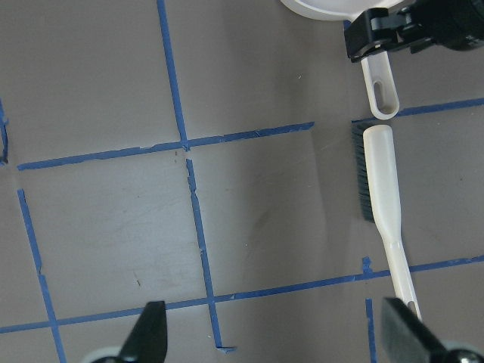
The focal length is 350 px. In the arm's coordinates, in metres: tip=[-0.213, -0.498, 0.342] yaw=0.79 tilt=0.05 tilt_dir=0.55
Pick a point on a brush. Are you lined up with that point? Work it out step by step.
Brush: pixel (372, 140)
Going straight down, the gripper lands at: (243, 192)
Gap right in the image ≈ 0.167 m
Gap up in the image ≈ 0.071 m
Image right, in the arm's axes = (cos(yaw), sin(yaw)) = (cos(0.79), sin(0.79)) = (0.704, 0.710)
Image up, in the arm's axes = (-sin(yaw), cos(yaw)) = (-0.710, 0.704)
Move = gap right × image right + gap up × image up = 0.167 × (0.704, 0.710) + 0.071 × (-0.710, 0.704) = (0.067, 0.169) m
New position = tip + move = (-0.213, -0.498) + (0.067, 0.169) = (-0.146, -0.329) m
Length of the move = √(0.067² + 0.169²) = 0.182 m
Lined up (within 0.02 m)? 0.182 ≥ 0.02, so no
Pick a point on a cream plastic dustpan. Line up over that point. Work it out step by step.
Cream plastic dustpan: pixel (376, 71)
Going straight down, the gripper lands at: (243, 192)
Gap right in the image ≈ 0.165 m
Gap up in the image ≈ 0.156 m
Image right, in the arm's axes = (cos(yaw), sin(yaw)) = (cos(0.79), sin(0.79)) = (0.704, 0.710)
Image up, in the arm's axes = (-sin(yaw), cos(yaw)) = (-0.710, 0.704)
Move = gap right × image right + gap up × image up = 0.165 × (0.704, 0.710) + 0.156 × (-0.710, 0.704) = (0.005, 0.227) m
New position = tip + move = (-0.213, -0.498) + (0.005, 0.227) = (-0.208, -0.271) m
Length of the move = √(0.005² + 0.227²) = 0.227 m
Lined up before moving (within 0.02 m)? 0.227 ≥ 0.02, so no
